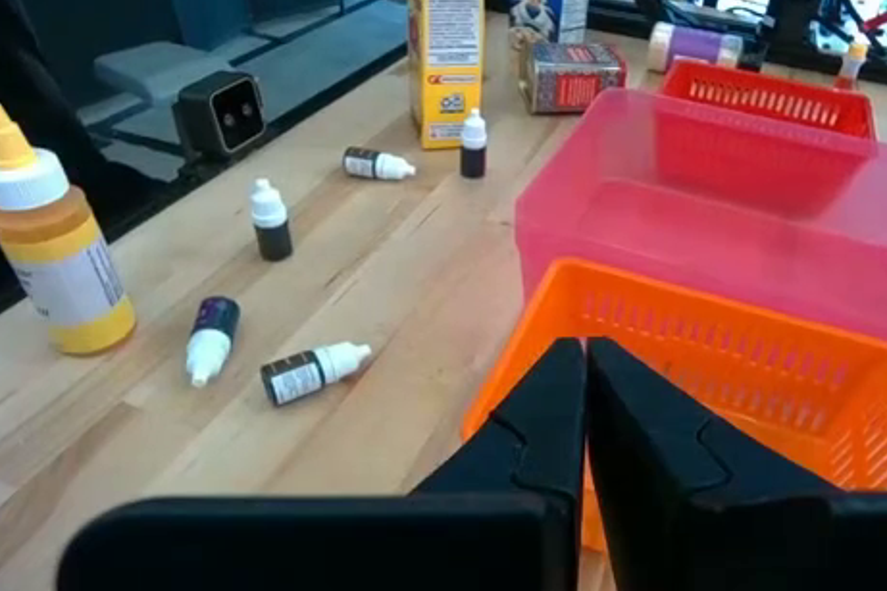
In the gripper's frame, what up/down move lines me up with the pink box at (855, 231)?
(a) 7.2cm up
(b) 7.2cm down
(b)
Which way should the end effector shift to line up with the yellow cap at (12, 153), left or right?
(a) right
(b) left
(b)
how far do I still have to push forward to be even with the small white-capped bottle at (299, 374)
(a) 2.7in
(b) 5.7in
(b)
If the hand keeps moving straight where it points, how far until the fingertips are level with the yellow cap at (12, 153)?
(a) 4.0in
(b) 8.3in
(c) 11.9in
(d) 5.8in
(d)
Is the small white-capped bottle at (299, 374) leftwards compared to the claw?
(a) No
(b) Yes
(b)
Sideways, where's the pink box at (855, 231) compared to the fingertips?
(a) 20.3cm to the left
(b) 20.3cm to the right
(b)
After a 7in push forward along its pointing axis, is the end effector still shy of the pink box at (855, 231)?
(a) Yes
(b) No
(a)
